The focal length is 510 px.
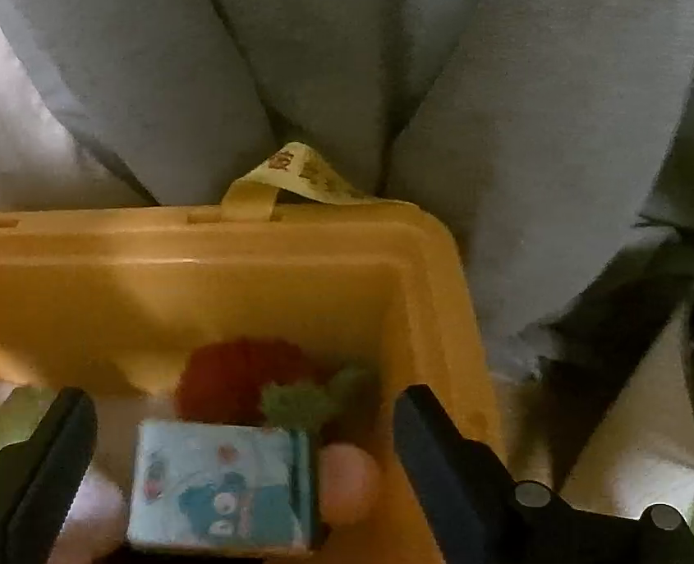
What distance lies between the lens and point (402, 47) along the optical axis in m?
0.179

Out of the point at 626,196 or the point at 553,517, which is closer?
the point at 553,517

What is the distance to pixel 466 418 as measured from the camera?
14.8 centimetres

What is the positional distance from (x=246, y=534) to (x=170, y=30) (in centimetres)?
17.7

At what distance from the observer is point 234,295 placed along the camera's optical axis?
215 millimetres

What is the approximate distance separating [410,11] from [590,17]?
0.260 ft

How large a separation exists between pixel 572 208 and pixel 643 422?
0.290 feet

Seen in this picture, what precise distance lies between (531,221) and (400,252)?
0.179ft

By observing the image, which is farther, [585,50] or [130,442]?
[130,442]

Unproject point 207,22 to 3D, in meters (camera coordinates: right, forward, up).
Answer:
(-0.043, 0.147, 0.086)

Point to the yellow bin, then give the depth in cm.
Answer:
(153, 283), 20.7 cm

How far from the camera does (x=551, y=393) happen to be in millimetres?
312

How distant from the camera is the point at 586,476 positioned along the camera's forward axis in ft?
0.723

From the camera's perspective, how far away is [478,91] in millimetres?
150

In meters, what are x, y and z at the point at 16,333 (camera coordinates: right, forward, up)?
(-0.175, 0.229, -0.030)

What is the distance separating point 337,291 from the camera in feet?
0.710

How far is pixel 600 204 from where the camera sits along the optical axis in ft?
0.580

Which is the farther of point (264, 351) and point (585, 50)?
point (264, 351)
